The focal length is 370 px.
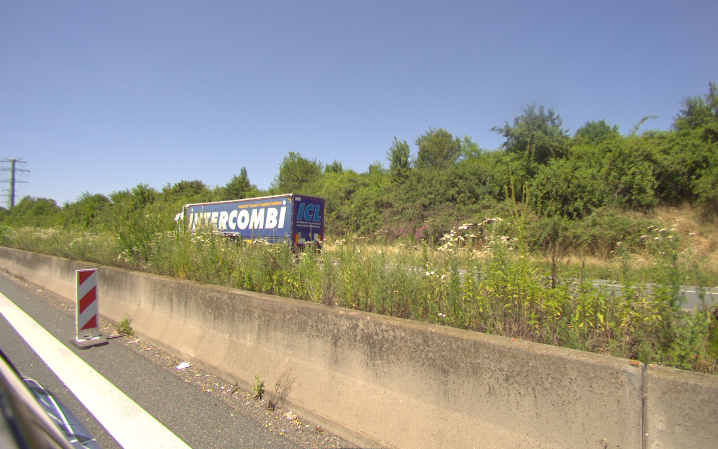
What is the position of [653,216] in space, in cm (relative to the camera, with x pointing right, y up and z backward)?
(1721, 39, -2142)

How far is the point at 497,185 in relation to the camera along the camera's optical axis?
89.1 feet

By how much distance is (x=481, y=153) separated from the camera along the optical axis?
31.9 meters

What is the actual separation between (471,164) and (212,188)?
43125 mm

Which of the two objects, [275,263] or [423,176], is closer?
[275,263]

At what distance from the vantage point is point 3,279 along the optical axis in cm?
1178

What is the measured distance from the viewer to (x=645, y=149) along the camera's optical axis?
865 inches

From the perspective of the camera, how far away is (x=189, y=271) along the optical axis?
538cm

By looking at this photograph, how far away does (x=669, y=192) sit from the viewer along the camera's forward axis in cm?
2163

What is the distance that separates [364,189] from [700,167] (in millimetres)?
23017

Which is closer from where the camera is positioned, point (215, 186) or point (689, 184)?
point (689, 184)

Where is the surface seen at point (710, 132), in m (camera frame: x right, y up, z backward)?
(19.34, 4.78, -20.19)

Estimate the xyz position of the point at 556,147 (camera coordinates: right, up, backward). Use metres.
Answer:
(13.65, 4.91, -25.10)

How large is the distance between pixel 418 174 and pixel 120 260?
27422 millimetres

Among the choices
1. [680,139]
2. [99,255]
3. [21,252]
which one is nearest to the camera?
[99,255]

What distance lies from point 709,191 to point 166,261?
25538 mm

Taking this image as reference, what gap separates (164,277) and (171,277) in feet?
0.74

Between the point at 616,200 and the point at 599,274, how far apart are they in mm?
23759

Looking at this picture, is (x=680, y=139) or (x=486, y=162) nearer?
(x=680, y=139)

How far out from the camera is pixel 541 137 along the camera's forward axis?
82.9ft

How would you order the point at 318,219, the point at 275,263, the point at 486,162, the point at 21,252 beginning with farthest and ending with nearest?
the point at 486,162 → the point at 318,219 → the point at 21,252 → the point at 275,263

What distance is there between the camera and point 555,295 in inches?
405

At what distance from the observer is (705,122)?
66.0ft
